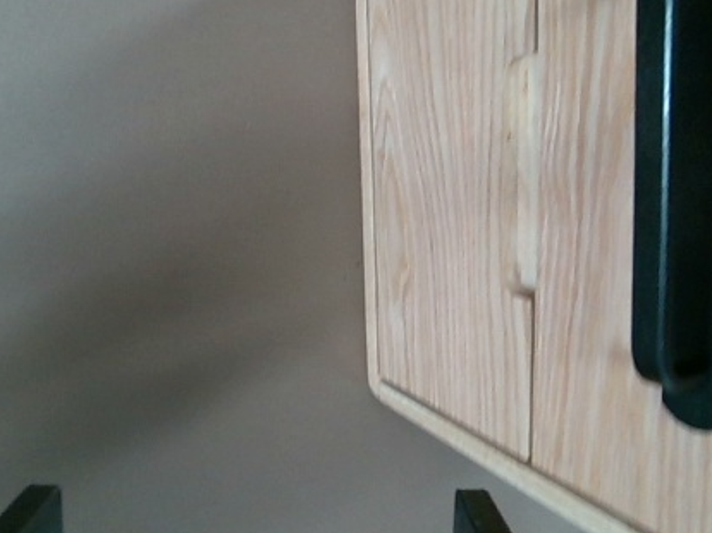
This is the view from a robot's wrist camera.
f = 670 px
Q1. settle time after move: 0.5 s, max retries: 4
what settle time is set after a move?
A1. The settle time after a move is 0.5 s.

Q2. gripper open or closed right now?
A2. Open

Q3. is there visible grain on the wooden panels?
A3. Yes, clear wood grain

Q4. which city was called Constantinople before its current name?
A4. Istanbul

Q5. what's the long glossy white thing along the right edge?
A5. It's black, not white; looks like a long bar

Q6. Judging by depth only, is the handle at pixel (692, 157) nearer to the viewer than pixel (117, 267)? Return JSON.
A6. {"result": true}

